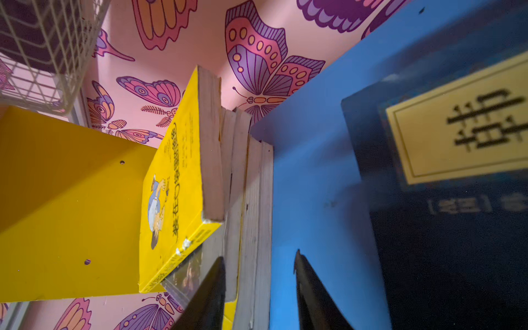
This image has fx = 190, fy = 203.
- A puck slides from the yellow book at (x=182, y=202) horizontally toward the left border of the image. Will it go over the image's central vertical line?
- no
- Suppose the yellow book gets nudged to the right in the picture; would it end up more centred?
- yes
